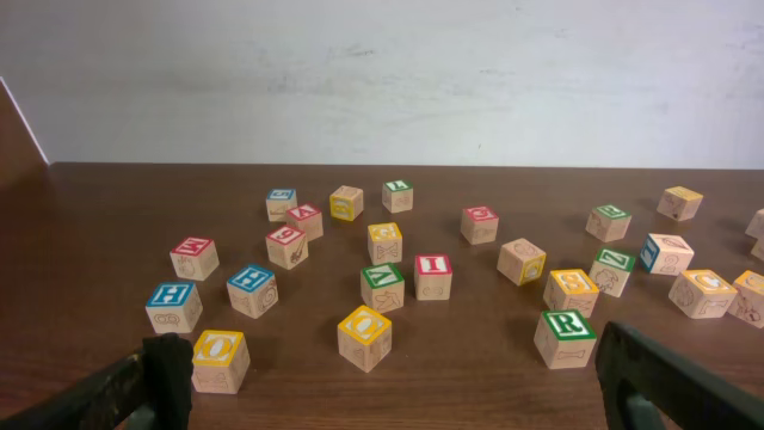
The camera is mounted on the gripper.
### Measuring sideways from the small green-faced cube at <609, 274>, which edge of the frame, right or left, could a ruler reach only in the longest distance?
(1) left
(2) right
(1) left

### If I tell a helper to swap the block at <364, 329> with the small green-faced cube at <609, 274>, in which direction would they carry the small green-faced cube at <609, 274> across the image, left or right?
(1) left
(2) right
(1) left

